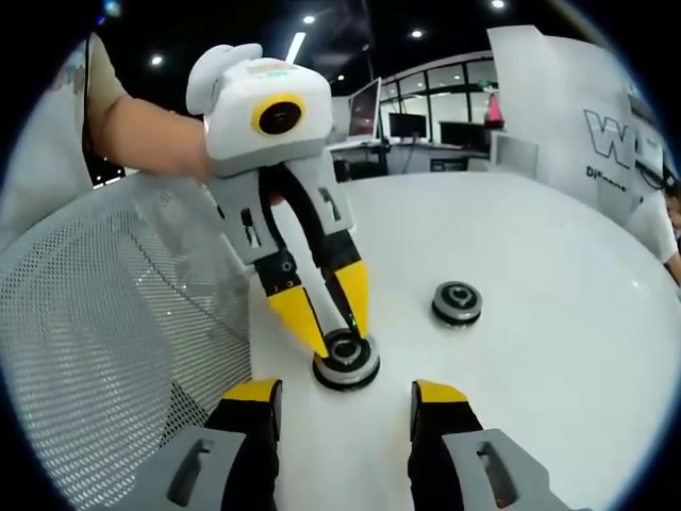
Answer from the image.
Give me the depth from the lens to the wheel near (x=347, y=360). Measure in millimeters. roughly 125 millimeters
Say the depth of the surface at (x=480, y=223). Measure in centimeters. roughly 32.0 centimeters
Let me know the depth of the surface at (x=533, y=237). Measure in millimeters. roughly 270 millimeters
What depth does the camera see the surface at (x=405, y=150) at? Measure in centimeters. roughly 187.1 centimeters
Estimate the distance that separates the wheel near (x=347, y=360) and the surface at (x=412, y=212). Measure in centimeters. roughly 31.1 centimeters
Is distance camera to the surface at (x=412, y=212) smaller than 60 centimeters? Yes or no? yes
